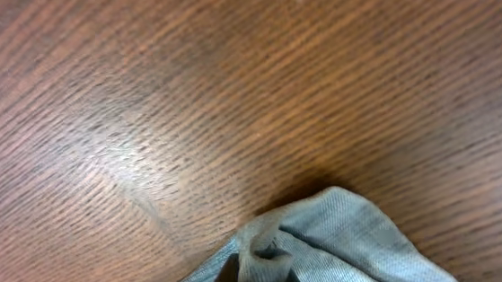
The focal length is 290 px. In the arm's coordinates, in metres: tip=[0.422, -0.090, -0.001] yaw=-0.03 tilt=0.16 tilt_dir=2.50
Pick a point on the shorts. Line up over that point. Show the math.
Shorts: pixel (337, 242)
Going straight down, the gripper lands at: (264, 249)
Error right in the picture: about 0.025 m
Error up in the picture: about 0.008 m
Picture right, in the arm's axes = (cos(yaw), sin(yaw)) = (cos(-0.03), sin(-0.03)) = (1.000, -0.030)
Picture up, in the arm's axes = (-sin(yaw), cos(yaw)) = (0.030, 1.000)
Move = error right * picture right + error up * picture up = 0.025 * (1.000, -0.030) + 0.008 * (0.030, 1.000) = (0.025, 0.007) m
Goal = tip + move = (0.422, -0.090) + (0.025, 0.007) = (0.447, -0.083) m
Length of the move = sqrt(0.025^2 + 0.007^2) = 0.026 m
Lined up already (within 0.02 m)? 0.026 >= 0.02, so no
